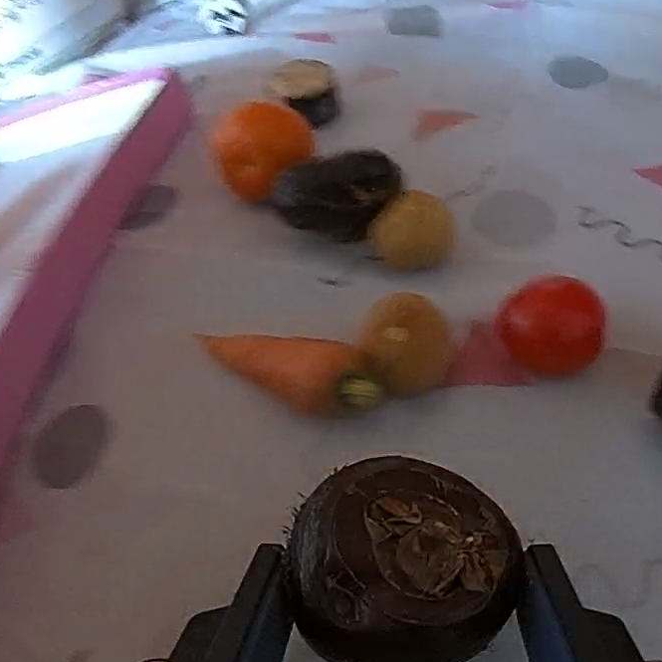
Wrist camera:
camera to the carrot distance pls
Use centimeters. Round it.
16 centimeters
Any idea how wide the small yellow fruit at (414, 233) is in centimeters? Round it.
3 centimeters
